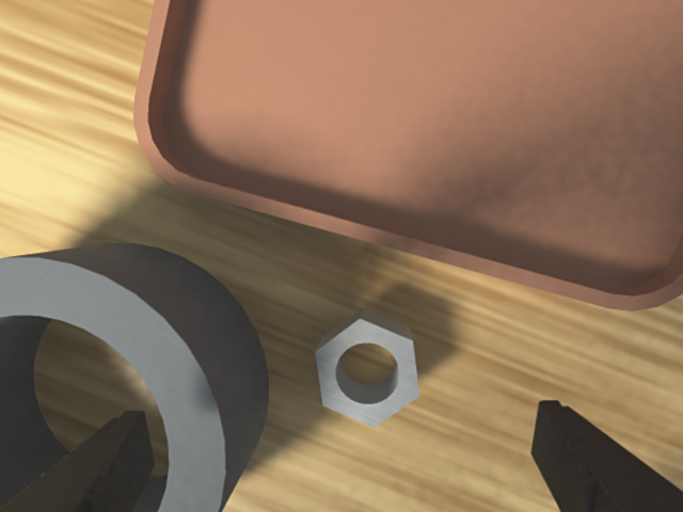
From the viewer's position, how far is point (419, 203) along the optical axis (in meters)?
0.16

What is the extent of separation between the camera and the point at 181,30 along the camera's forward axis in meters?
0.16

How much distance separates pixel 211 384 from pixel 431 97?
0.11 metres

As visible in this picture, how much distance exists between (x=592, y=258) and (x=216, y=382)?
0.415ft

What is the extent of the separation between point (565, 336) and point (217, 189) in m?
0.13

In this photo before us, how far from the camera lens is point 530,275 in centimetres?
14.8

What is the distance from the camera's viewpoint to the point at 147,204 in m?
0.17

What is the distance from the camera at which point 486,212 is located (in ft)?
0.52

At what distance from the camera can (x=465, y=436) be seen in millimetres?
170

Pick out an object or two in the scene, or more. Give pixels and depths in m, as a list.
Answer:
- nut (354,393): 0.161 m

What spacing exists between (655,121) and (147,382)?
0.17 metres

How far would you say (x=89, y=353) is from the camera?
0.590ft

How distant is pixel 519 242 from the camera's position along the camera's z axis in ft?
0.52

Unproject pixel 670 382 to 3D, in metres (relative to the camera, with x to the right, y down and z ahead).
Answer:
(0.115, 0.044, 0.161)

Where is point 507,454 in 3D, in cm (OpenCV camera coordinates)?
(6.0, 7.2, 16.9)
